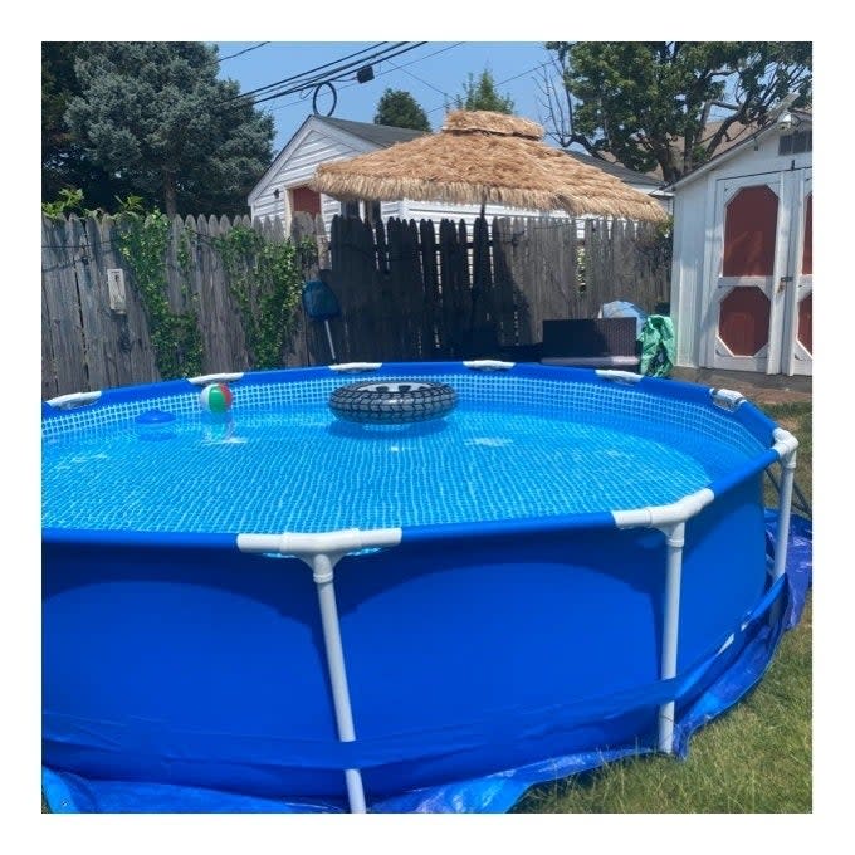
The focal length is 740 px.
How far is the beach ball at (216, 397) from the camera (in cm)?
612.1
